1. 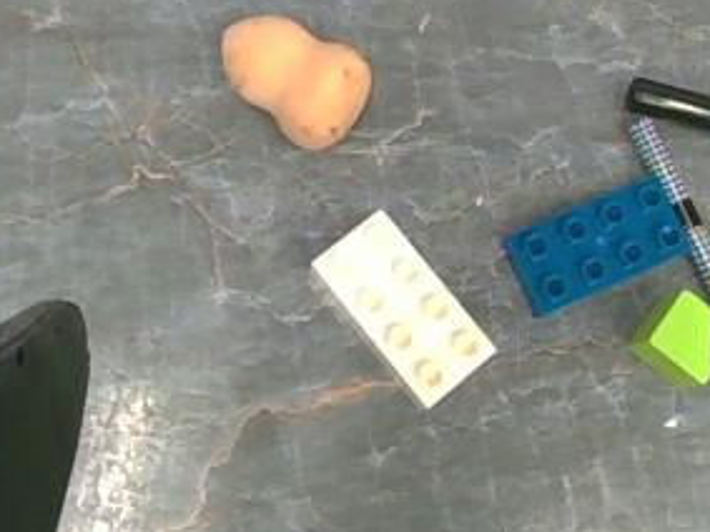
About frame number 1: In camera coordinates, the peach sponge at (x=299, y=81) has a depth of 37 cm.
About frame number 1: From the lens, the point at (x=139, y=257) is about 39 cm away.
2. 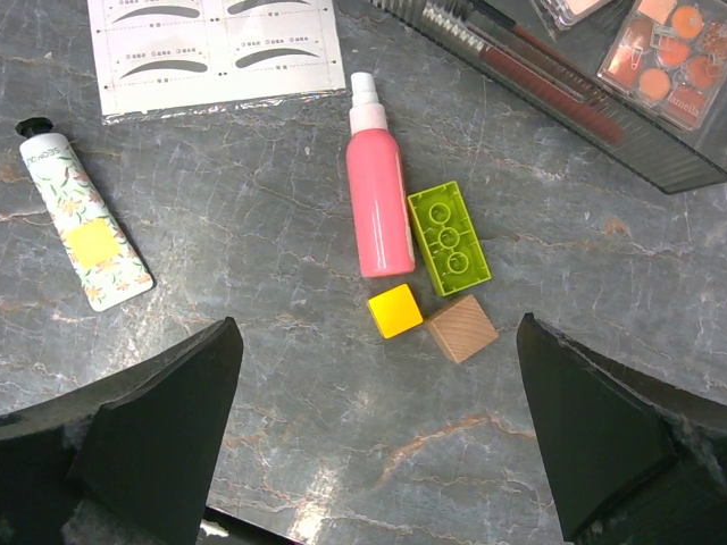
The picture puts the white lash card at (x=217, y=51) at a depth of 32 cm.
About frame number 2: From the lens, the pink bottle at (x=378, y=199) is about 28 cm away.
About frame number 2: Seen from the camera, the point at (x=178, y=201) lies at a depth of 31 cm.
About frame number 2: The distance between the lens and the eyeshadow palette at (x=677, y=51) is 27 cm.
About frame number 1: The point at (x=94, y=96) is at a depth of 40 cm.
